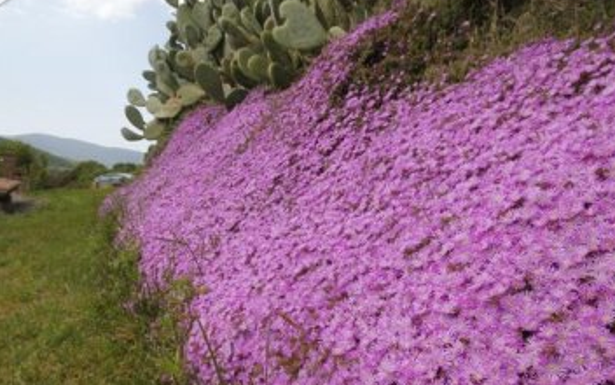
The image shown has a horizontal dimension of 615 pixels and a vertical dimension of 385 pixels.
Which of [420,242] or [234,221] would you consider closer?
[420,242]

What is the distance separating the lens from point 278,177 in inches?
224

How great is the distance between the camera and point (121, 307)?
5925 millimetres

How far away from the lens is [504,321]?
2.20 meters

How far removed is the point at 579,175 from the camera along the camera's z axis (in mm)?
2788

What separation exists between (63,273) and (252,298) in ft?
20.0

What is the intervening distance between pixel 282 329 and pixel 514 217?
1.26 metres

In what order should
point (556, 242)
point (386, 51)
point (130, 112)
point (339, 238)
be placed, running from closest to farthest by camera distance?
point (556, 242)
point (339, 238)
point (386, 51)
point (130, 112)

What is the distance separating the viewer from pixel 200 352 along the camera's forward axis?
357 cm

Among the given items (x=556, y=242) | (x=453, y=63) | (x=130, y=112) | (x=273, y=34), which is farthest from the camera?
(x=130, y=112)

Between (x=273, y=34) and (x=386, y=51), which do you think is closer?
(x=386, y=51)

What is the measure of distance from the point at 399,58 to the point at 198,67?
19.3ft

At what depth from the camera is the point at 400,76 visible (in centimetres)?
574

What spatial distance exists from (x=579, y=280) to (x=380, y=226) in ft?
4.52

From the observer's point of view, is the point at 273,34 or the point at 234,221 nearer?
the point at 234,221

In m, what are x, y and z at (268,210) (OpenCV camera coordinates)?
(-0.33, 0.16, 5.10)

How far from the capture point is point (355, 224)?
3671mm

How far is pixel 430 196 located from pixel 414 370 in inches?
59.3

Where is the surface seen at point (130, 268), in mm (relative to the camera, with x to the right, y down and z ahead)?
(-2016, 870, 6805)

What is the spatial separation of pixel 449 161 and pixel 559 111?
691 mm

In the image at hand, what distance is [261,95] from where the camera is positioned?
959 centimetres

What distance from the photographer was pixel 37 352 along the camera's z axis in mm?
5479

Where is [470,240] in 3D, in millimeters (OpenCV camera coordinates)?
(742, 222, 2750)
